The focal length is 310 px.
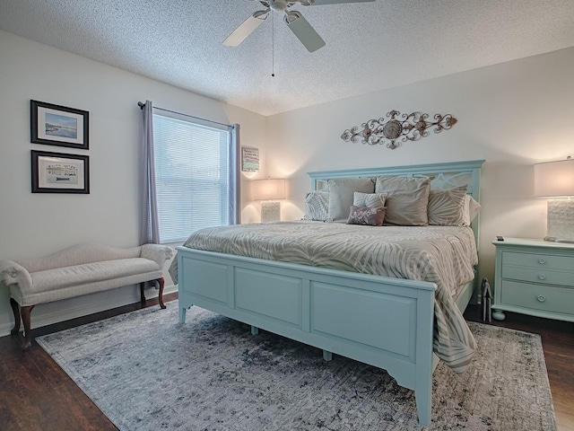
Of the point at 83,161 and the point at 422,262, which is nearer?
the point at 422,262

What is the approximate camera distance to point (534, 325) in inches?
107

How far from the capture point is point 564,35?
8.59 feet

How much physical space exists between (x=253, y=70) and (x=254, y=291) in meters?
2.41

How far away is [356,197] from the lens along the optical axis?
3387 mm

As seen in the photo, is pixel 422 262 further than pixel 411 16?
No

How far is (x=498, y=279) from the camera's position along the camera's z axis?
2.81 metres

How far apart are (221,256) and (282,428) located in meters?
1.30

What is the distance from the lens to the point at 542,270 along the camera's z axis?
102 inches

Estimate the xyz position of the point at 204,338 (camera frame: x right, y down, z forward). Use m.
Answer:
(-0.66, 0.98, 2.45)

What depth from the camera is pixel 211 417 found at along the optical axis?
1.55m

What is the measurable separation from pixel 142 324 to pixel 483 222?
142 inches

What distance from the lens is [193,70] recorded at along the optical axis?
3.34 meters

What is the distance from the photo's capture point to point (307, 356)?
7.04 feet

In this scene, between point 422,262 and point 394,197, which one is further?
point 394,197

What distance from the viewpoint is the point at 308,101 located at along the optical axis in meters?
4.44

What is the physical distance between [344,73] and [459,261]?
7.84 ft

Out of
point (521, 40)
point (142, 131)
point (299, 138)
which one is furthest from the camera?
point (299, 138)

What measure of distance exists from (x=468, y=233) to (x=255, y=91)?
9.84 feet

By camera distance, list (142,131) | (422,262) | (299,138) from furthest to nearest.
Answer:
(299,138), (142,131), (422,262)

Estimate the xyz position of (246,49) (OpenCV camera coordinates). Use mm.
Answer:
(-384, -1558, 2881)

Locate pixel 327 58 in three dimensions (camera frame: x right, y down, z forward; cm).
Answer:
(41, -157, 307)

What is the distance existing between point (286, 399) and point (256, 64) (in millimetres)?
3007
